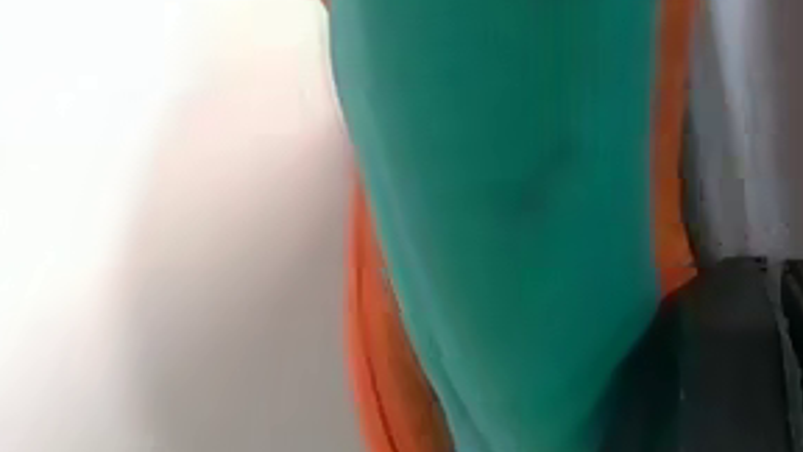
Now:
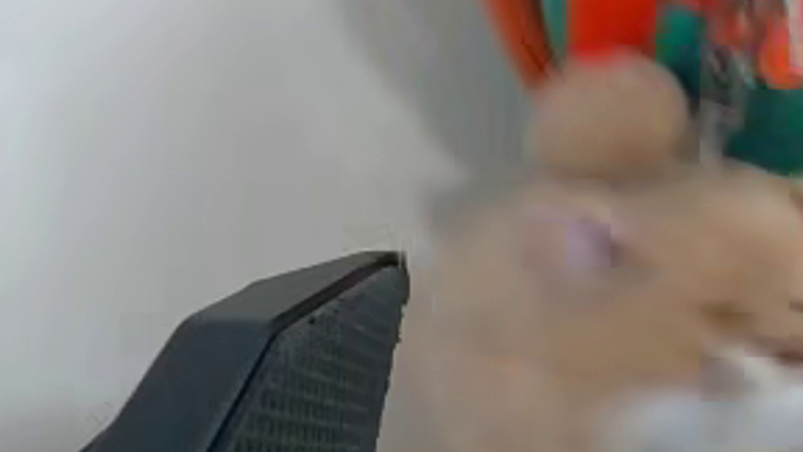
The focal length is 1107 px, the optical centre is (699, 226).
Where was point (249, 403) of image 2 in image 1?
on the gripper
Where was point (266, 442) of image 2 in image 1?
on the gripper
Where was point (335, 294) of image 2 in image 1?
on the gripper
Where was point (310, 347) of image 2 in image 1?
on the gripper
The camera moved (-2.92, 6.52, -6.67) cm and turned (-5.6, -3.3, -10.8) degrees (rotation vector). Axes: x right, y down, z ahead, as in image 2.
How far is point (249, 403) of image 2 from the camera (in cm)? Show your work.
Match in image 1: it moves with the camera, so can't triangulate
Estimated depth ≈ 7.0 cm
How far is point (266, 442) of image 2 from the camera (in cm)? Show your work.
Match in image 1: it moves with the camera, so can't triangulate
Estimated depth ≈ 7.2 cm
